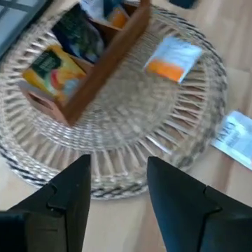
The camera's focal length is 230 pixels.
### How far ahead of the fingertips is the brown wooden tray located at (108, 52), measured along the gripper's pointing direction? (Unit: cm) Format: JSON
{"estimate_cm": 24.6}

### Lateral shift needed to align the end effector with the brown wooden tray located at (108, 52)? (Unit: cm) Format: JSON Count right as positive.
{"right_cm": -0.3}

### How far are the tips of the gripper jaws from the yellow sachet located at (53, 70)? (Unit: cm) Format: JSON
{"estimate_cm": 22.8}

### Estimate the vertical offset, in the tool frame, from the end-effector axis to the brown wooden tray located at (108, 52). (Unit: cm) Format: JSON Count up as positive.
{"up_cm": 4.7}

